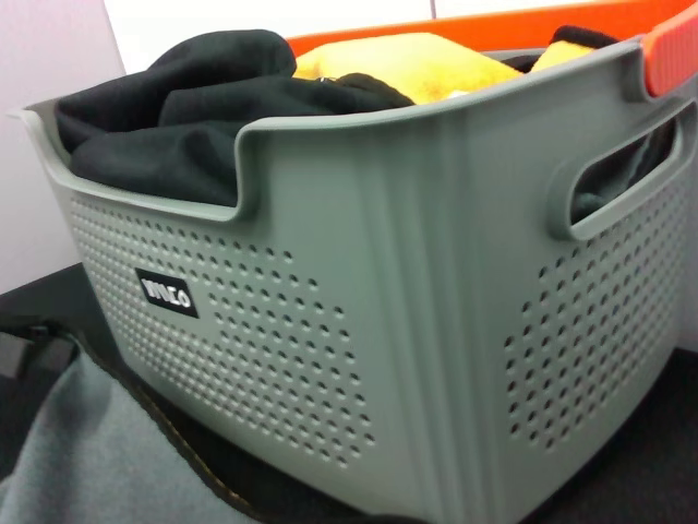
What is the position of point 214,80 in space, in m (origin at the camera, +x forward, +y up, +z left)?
(0.393, 0.109, 0.084)

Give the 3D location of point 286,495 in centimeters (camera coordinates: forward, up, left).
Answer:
(34.9, -12.1, 3.7)

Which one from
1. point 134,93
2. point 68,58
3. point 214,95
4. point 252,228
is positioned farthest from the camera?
point 68,58

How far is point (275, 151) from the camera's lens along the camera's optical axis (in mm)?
229

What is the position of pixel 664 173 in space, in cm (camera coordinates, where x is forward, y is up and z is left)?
(29.9, 4.1, -13.8)

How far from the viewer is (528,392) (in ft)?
0.861

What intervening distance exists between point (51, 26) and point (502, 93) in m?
0.624

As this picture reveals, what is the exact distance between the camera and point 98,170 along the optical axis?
13.38 inches

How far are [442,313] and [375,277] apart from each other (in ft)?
0.086

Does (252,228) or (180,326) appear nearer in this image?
(252,228)

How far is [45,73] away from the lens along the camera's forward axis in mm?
685

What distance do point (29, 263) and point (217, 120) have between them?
0.495 metres

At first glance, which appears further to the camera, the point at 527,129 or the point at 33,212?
the point at 33,212

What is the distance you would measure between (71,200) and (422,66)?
0.221 m

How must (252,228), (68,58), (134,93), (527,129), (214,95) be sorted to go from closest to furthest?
(527,129) → (252,228) → (214,95) → (134,93) → (68,58)

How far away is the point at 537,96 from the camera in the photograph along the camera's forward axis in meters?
0.220

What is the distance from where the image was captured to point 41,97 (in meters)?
0.687

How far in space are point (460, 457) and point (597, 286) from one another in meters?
0.092

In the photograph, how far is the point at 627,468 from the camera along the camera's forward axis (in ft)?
1.031

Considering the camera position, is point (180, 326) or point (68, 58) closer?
point (180, 326)

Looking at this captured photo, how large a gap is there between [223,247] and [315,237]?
61 millimetres

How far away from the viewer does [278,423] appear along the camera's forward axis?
0.315 m

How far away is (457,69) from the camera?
363 mm
